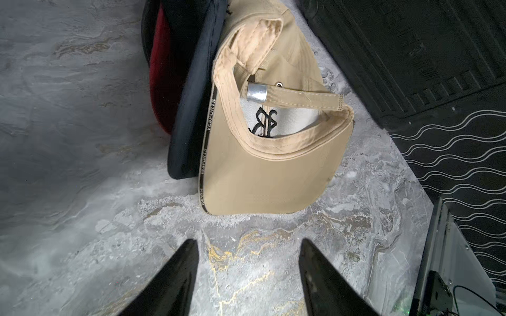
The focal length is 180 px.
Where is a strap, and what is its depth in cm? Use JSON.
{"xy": [273, 95], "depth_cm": 18.9}
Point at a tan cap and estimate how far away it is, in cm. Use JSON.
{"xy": [280, 126], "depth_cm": 22.5}
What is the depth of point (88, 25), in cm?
20.5
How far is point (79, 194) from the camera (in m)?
0.17
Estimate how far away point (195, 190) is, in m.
0.21
